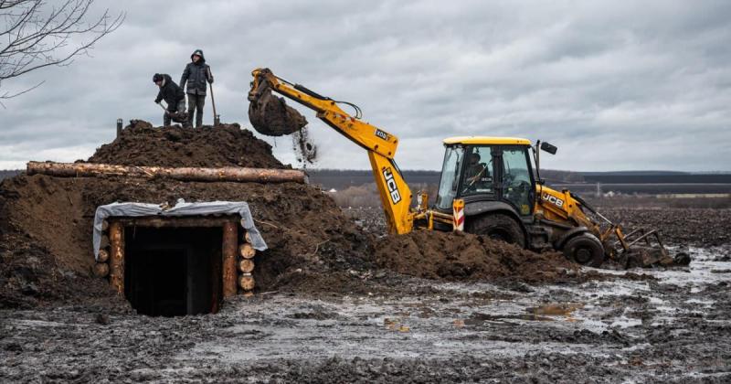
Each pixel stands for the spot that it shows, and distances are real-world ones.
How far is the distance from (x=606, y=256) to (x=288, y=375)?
12087mm

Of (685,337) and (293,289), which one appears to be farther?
(293,289)

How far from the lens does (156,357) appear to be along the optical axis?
830 cm

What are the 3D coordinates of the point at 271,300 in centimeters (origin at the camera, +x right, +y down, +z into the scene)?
(-137, 158, 1259)

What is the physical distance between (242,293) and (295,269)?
0.93m

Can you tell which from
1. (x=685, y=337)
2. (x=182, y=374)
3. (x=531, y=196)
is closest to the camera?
(x=182, y=374)

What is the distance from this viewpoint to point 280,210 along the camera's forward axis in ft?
49.5

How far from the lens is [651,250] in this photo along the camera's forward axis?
18016 millimetres

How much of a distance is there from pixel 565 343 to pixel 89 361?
195 inches

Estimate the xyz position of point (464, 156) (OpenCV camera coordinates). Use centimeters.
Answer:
(192, -68, 1670)

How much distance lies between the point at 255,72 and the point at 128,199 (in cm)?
387

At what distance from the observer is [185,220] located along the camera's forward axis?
13594 mm

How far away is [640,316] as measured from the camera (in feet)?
37.4

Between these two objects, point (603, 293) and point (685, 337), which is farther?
point (603, 293)

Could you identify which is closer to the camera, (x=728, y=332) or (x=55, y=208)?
(x=728, y=332)

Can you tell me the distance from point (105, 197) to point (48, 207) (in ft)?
2.86

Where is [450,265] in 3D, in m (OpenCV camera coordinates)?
(1.49, 1.29, 15.10)

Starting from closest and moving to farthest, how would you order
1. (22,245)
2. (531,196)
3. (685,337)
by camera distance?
(685,337) → (22,245) → (531,196)

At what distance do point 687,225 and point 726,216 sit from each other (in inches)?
329

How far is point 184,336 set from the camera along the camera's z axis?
9445mm

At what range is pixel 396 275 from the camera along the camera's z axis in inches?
574

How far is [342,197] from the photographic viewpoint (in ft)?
199

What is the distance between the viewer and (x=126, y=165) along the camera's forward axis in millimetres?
14984
